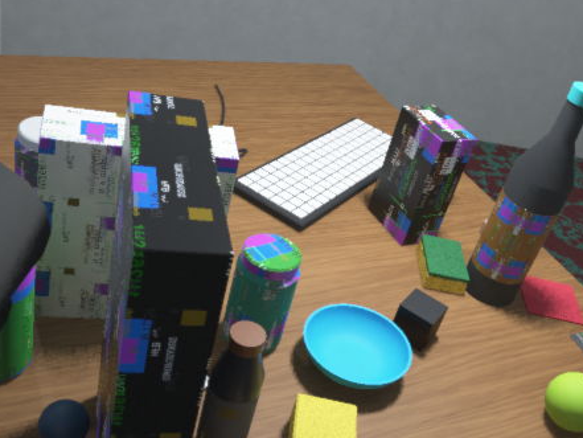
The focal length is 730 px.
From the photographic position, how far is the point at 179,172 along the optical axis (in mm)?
454

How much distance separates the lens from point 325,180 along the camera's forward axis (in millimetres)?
1096

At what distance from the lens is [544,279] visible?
3.392ft

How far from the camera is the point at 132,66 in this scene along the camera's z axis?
1.295 metres

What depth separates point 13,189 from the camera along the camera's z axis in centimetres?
44.4

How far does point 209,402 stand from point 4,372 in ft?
0.654

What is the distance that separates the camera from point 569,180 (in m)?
0.862

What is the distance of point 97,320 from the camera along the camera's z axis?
30.78 inches

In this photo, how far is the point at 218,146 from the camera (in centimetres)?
70.8

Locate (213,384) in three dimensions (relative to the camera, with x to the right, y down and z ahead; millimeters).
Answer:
(-66, 139, 617)

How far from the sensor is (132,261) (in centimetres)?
38.9

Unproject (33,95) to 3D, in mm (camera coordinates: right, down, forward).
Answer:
(-389, -185, 1136)

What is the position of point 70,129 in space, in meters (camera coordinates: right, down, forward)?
(-0.198, -0.080, 0.673)
